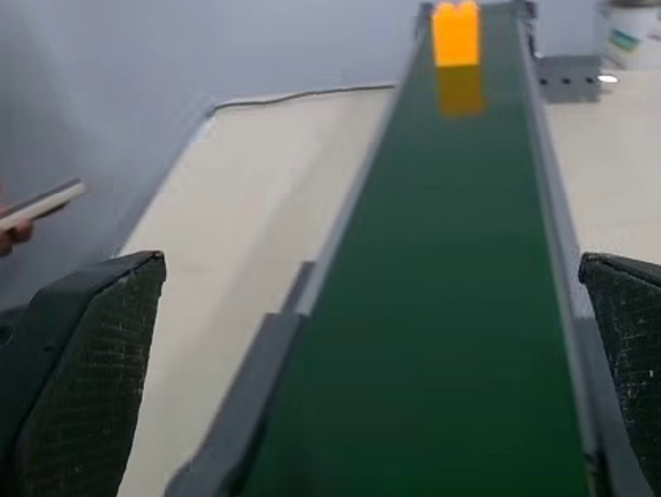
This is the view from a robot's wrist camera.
Query: Say the depth of the block @ (454, 30). Reply in plain English.
Result: 0.459 meters or so.
Query: Find the distance between pixel (503, 178) and the camera. Reply in plain English.
Result: 0.281 meters.
Query: Which is further off, pixel (19, 371) or pixel (630, 236)? Reply in plain English.
Result: That's pixel (630, 236).
